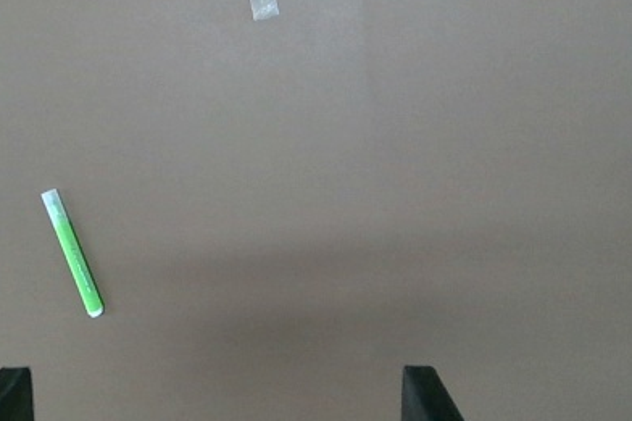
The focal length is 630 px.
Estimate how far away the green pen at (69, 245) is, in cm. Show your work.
Actual span ≈ 13.2 cm
Endpoints: (48, 190), (97, 314)
Span in the image = √((97 − 48)² + (314 − 190)²) = 133 px
Distance = focal length × actual span ÷ span in the image = 630 × 13.2 ÷ 133 = 62.5 cm
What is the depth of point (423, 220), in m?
0.590
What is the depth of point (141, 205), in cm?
61.1
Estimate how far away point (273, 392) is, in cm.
61.4
